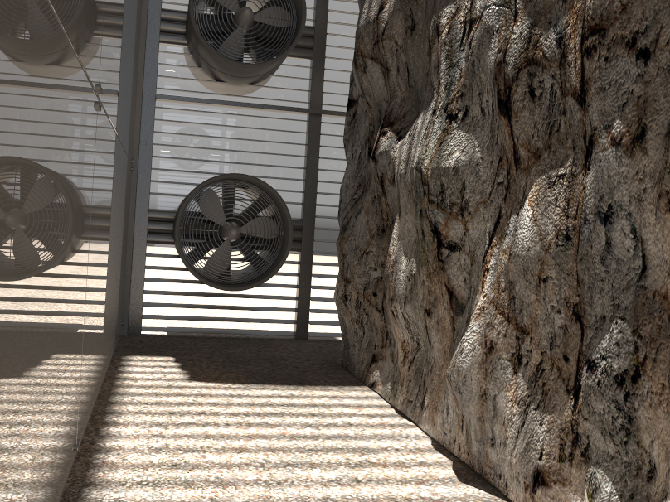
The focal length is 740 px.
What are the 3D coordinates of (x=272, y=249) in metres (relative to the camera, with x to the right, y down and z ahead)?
(-0.96, -0.02, 11.23)

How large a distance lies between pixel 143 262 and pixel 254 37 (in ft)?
12.1

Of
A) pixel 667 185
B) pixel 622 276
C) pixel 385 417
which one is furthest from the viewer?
pixel 385 417

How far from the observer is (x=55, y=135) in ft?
10.1

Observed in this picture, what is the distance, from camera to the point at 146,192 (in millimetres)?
10933

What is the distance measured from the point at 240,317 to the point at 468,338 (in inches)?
260

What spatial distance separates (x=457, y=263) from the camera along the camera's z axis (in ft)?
19.9

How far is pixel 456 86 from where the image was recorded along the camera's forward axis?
241 inches

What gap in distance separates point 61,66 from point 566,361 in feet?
10.9

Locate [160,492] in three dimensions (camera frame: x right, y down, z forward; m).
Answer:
(-1.11, 1.54, 4.69)

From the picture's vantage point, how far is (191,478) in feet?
16.4

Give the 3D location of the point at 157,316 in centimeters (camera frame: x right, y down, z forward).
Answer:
(-269, 98, 1108)

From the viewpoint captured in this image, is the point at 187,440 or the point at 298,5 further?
the point at 298,5

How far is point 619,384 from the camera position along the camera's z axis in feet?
12.9

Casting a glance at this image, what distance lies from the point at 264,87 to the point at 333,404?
18.8 feet

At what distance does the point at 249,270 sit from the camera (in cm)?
1033

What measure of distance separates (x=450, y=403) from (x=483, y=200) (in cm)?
166

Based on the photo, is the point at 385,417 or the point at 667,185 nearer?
the point at 667,185

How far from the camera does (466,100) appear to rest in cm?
597

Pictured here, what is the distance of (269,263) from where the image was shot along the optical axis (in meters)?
10.7

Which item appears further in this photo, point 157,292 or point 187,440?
point 157,292

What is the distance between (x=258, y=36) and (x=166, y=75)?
60.0 inches

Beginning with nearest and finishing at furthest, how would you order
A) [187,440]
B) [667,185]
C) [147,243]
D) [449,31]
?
[667,185] < [187,440] < [449,31] < [147,243]
